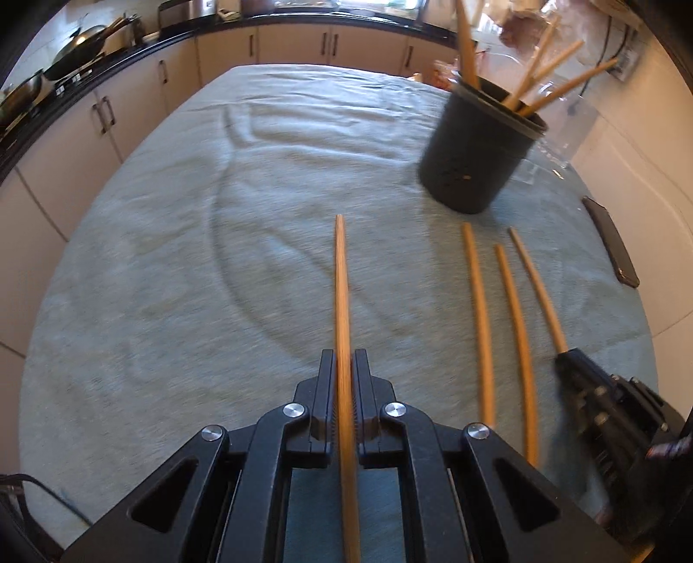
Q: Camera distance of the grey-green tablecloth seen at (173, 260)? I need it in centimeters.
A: About 14.3 cm
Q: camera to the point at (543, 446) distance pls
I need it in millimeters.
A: About 114 mm
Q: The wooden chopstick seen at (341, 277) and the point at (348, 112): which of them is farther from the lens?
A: The point at (348, 112)
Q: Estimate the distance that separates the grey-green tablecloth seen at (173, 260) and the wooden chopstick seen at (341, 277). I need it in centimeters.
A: About 10.7 cm
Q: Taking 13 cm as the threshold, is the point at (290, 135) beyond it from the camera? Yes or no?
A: Yes
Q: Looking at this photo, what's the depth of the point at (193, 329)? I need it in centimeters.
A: About 12.6 cm
